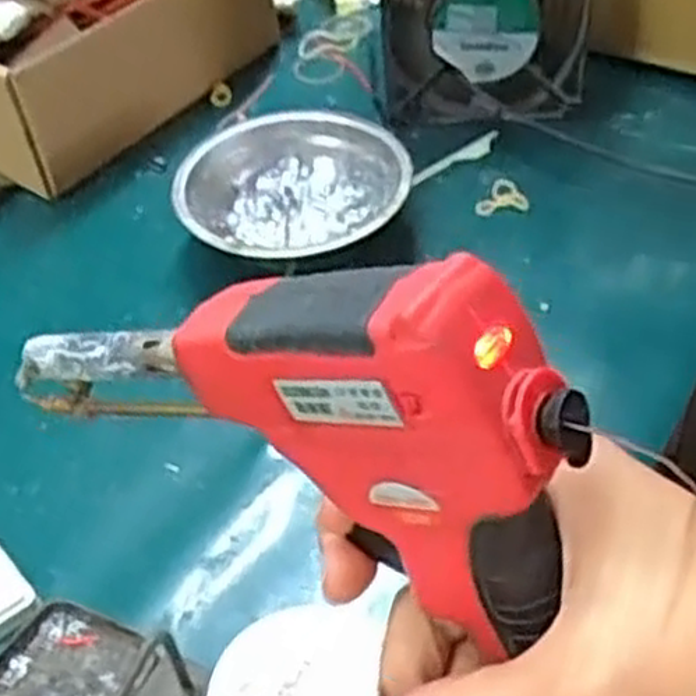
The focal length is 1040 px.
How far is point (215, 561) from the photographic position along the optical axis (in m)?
0.444

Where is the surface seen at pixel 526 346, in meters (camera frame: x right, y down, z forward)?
(0.035, 0.000, 0.207)

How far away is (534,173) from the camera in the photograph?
616mm

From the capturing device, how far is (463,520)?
221mm

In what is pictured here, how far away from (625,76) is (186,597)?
450 millimetres

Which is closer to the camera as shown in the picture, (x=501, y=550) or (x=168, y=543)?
(x=501, y=550)

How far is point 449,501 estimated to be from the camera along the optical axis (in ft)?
0.720

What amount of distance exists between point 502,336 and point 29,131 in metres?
0.479

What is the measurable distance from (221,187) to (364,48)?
0.204 meters

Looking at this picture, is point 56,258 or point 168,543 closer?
point 168,543

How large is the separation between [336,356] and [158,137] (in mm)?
500

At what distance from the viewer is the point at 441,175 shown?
2.047ft

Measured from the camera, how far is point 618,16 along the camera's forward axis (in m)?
0.651

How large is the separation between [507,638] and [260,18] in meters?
0.578

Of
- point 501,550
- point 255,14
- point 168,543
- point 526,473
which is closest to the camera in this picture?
point 526,473

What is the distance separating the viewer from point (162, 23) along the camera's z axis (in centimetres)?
64.3

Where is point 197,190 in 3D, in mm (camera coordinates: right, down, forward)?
(-83, -86, 583)

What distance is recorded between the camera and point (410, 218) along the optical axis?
0.597 m

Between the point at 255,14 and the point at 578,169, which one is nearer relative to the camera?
the point at 578,169

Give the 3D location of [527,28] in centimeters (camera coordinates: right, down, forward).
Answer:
(10.3, -18.2, 61.7)

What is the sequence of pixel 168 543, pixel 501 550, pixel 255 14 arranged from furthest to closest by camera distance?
pixel 255 14
pixel 168 543
pixel 501 550

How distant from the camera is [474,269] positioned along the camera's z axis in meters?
0.206

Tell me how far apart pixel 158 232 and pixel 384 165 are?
13.9cm
